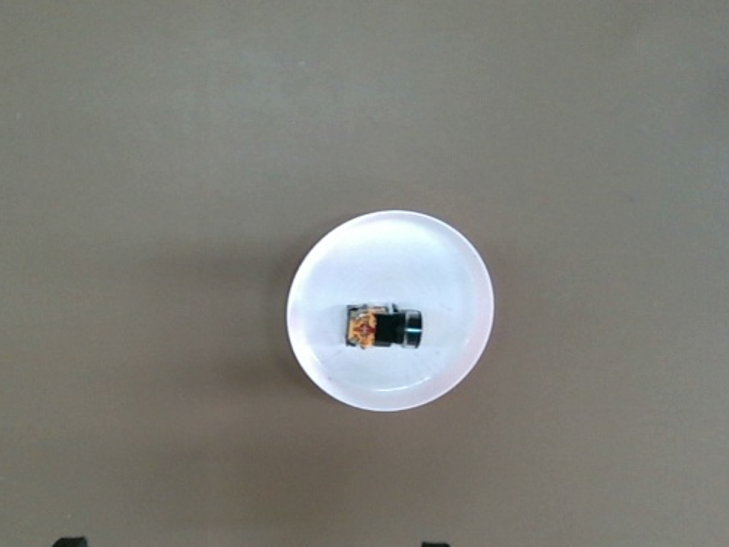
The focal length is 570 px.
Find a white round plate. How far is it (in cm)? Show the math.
Position in the image: (398, 257)
Edge pixels: (317, 384), (463, 237)
Size in pixels = sqrt((463 - 317)**2 + (384 - 237)**2) = 207 px
Real size ~ 18.5 cm
Depth = focal length * real size / size in pixels = 570 * 18.5 / 207 = 50.9 cm
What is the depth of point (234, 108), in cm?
47.0
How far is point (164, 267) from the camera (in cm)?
50.9
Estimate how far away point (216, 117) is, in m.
0.472
